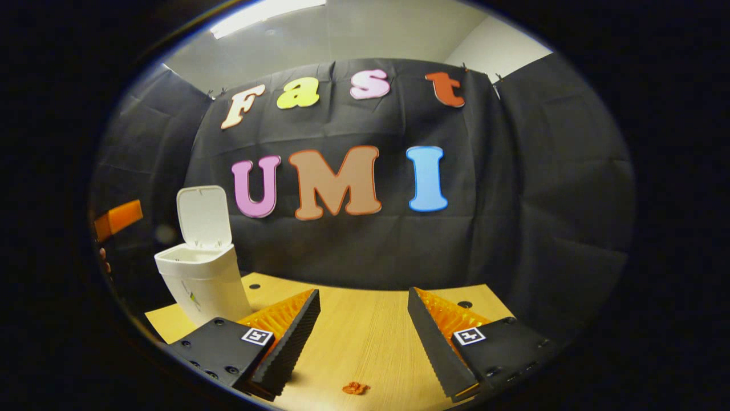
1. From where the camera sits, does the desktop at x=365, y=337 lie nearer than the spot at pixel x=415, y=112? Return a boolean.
true
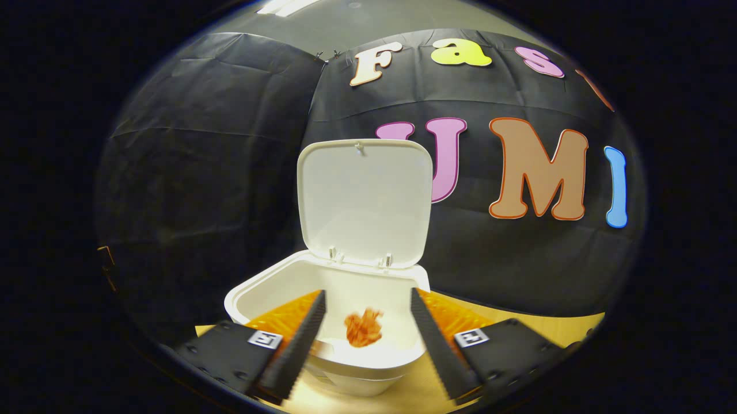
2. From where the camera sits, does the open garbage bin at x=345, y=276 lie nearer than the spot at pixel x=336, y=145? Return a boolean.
false
